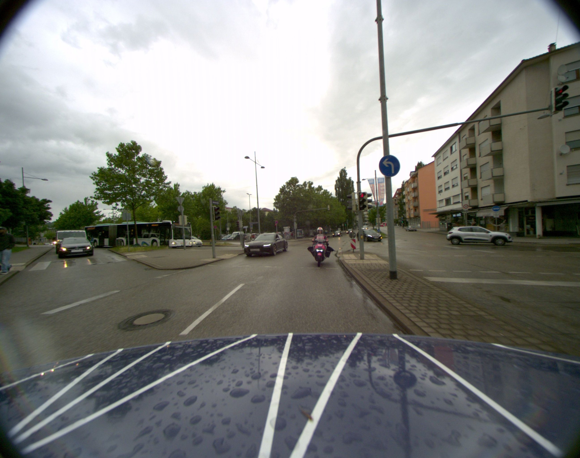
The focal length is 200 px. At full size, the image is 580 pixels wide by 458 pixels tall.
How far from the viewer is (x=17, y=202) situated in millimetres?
23736

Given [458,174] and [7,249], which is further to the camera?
[458,174]

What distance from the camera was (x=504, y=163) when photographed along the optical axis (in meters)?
22.4

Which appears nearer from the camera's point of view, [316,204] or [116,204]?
[116,204]

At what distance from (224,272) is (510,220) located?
30462mm

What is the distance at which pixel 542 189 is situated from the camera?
61.1 ft

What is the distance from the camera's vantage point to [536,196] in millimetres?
18846

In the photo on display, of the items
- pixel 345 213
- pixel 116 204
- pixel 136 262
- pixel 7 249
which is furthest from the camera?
pixel 345 213

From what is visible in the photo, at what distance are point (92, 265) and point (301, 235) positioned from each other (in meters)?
40.0

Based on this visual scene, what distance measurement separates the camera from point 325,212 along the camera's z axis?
57.2 m

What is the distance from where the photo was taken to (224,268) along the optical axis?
954 cm

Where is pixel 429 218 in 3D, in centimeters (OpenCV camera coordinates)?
(3986, -358, 5883)

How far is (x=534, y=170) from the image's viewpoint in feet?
61.9

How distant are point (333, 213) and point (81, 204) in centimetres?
5878

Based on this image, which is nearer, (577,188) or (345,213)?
(577,188)

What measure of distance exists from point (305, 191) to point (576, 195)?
3588 centimetres

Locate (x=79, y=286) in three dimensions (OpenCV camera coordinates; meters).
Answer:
(-7.11, 1.84, 6.84)

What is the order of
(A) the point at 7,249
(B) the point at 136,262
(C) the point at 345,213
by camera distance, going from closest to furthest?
(A) the point at 7,249, (B) the point at 136,262, (C) the point at 345,213

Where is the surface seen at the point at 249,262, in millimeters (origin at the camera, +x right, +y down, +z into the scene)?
(-2251, 1713, 11046)

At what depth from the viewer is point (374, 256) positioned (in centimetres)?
1122

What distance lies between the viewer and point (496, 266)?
8001 mm

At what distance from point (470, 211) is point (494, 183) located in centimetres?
657

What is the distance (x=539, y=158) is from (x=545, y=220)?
692cm
